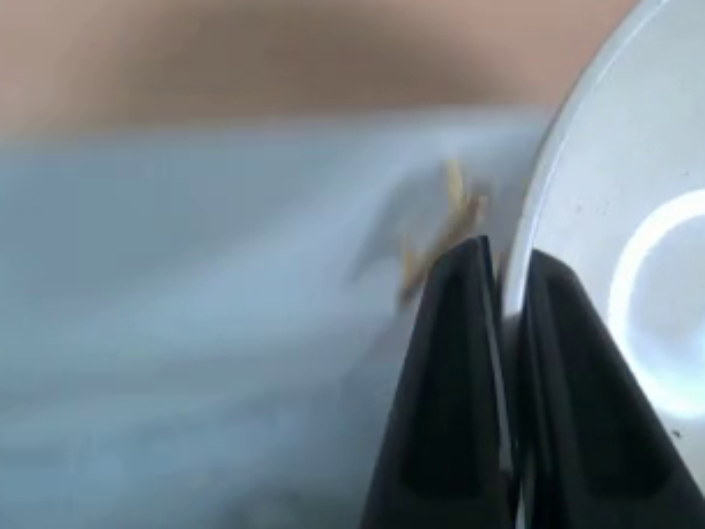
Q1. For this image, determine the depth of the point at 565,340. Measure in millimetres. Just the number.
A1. 90

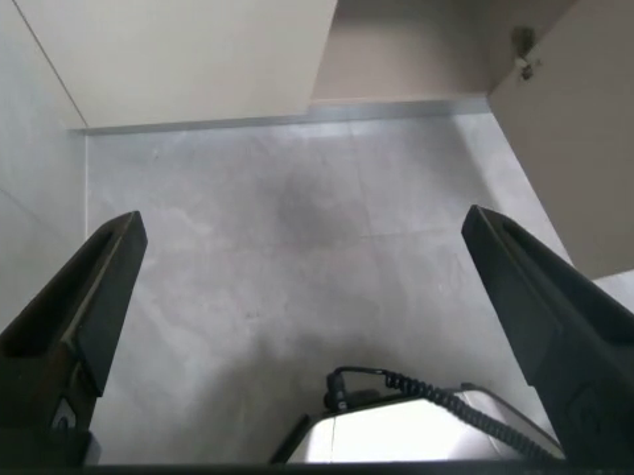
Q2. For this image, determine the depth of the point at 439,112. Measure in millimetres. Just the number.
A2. 950

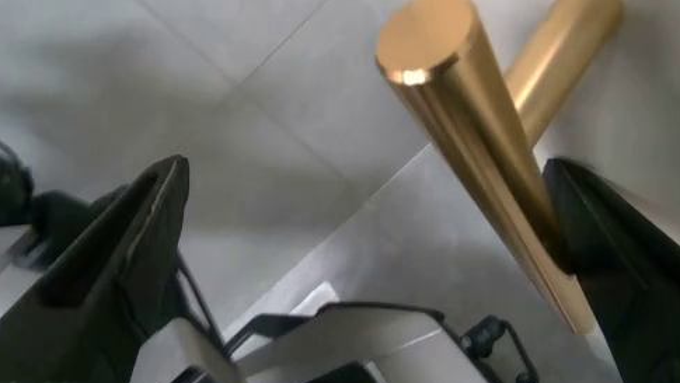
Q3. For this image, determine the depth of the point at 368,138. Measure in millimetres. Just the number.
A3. 759

